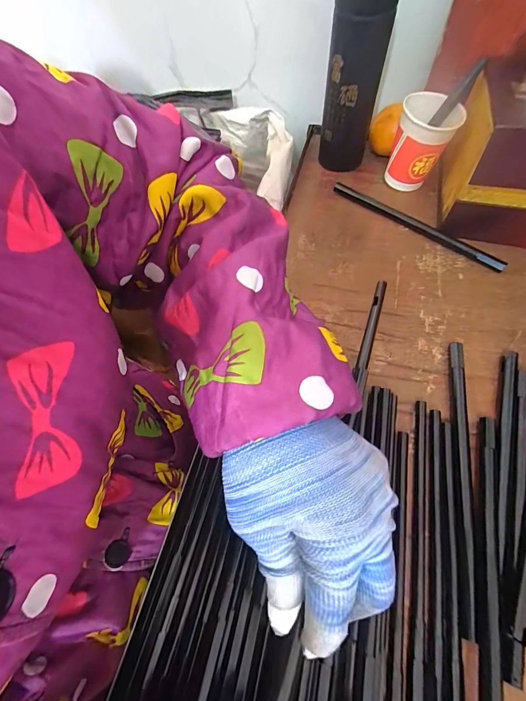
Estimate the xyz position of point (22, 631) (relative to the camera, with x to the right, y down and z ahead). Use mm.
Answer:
(-109, 127, 138)

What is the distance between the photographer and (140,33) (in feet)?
1.494

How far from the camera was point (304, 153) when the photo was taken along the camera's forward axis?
1.573 feet

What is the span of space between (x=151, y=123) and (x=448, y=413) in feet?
1.074

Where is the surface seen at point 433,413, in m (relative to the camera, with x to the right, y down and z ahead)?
(0.154, 0.057, 0.275)

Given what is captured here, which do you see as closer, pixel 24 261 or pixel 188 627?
pixel 24 261

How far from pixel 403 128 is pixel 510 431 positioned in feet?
1.169

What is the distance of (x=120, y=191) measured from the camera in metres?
0.185

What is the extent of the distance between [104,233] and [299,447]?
17.2 cm

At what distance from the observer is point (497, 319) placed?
32.4 cm

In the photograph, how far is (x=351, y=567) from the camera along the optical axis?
0.388ft

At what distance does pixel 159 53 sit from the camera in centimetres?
47.0

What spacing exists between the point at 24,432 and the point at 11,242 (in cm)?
8.5

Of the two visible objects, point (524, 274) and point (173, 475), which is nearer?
point (173, 475)

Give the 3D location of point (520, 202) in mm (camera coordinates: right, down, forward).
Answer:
(269, -155, 320)

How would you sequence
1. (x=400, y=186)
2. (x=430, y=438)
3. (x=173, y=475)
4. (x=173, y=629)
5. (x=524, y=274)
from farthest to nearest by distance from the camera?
(x=400, y=186), (x=524, y=274), (x=173, y=475), (x=430, y=438), (x=173, y=629)

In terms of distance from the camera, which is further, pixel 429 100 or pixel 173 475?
pixel 429 100

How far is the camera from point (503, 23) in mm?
386

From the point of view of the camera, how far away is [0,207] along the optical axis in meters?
0.124

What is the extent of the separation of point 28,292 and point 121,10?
0.559 meters

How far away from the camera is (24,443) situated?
14.2 centimetres

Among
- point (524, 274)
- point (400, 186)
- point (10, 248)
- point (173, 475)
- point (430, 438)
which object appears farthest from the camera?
point (400, 186)

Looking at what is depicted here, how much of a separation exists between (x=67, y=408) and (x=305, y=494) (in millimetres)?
128
